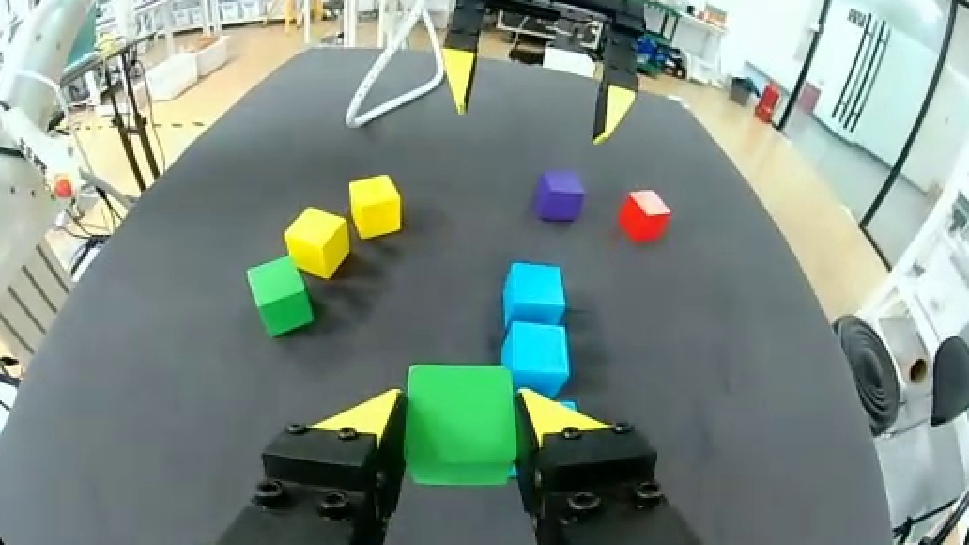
Cutting a strip off one side of this photo to lose the purple cube near x=560, y=188 but keep the green cube near x=276, y=284, which side should I cut, right or left?
Options: left | right
right
Held up as a printed transparency and seen from its printed side, which side of the yellow cube near x=376, y=207 would the purple cube near x=560, y=188 be on, left or right?
Options: right | left
right
If a robot cleared objects in order of distance from the camera, farthest first, would the red cube near x=643, y=213 be cleared before the green cube near x=276, y=284?
Options: yes | no
yes
Which side of the photo is the red cube near x=643, y=213 on, left or right?
Options: left | right
right
Would the green cube near x=276, y=284 need a longer hook than the red cube near x=643, y=213 to pull it in to the camera?
Options: yes | no
no
From the camera's perspective, is 'to the left of the red cube near x=643, y=213' a wrong description of where the yellow cube near x=376, y=207 is?
Options: no | yes
no
